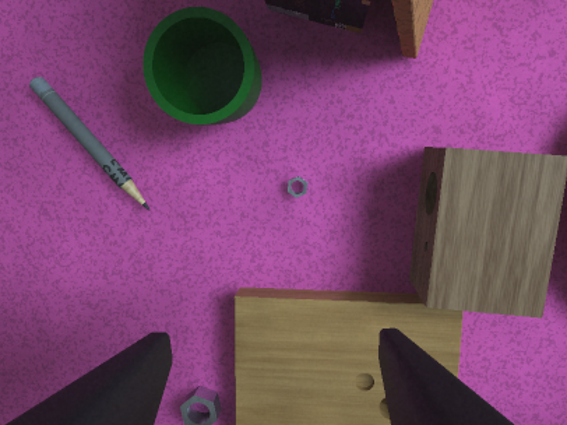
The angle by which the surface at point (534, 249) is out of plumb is 90 degrees.
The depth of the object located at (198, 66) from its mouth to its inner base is 36 millimetres.
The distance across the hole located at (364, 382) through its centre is 10 millimetres.
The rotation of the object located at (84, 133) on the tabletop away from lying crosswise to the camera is 49 degrees.
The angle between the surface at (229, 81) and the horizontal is 0 degrees.
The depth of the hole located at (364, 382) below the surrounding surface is 3 millimetres.
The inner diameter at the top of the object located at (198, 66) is 40 millimetres.
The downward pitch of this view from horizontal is 79 degrees.
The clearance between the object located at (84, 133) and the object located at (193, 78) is 47 millimetres.
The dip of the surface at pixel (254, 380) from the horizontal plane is 0 degrees.
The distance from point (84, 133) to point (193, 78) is 63 millimetres.
